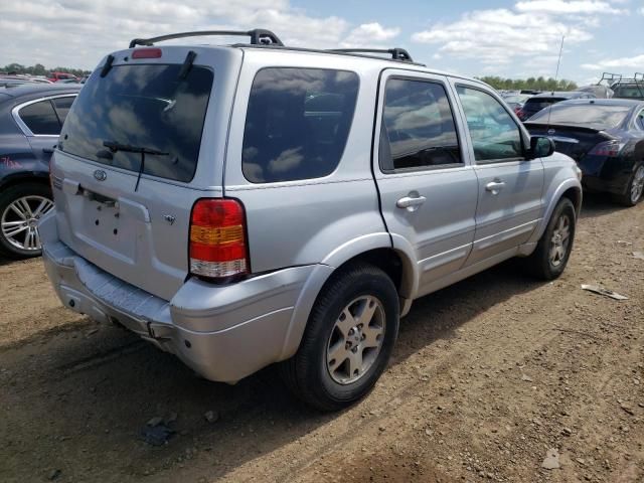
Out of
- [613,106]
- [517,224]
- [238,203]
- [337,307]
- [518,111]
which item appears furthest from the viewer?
[518,111]

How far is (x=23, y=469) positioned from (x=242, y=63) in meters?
2.17

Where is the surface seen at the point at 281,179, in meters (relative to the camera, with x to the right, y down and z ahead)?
(-0.19, -0.29, 2.43)

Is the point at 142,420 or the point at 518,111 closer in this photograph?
the point at 142,420

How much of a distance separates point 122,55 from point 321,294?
1724mm

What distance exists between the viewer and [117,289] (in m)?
2.68

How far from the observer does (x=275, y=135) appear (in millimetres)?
2451

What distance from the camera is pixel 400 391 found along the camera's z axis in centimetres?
322

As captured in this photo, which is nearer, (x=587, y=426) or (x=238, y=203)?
(x=238, y=203)

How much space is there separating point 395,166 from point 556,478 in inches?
71.3

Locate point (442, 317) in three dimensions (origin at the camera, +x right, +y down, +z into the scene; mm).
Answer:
(979, 619, 4266)

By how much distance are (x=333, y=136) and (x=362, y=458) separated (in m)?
1.65

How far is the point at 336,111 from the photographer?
2760 millimetres

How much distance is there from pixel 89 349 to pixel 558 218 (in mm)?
4109

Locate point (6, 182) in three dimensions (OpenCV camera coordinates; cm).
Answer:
(-307, -57, 510)

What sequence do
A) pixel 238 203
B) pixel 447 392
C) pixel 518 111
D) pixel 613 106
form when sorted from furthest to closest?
pixel 518 111 → pixel 613 106 → pixel 447 392 → pixel 238 203

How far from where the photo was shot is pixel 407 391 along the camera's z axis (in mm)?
3225

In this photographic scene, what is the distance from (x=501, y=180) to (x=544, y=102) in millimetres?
11282

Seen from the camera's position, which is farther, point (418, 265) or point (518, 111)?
point (518, 111)

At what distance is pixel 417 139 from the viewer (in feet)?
10.7

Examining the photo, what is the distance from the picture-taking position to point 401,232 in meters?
3.04

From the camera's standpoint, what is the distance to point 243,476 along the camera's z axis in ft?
8.23

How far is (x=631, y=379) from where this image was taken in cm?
340
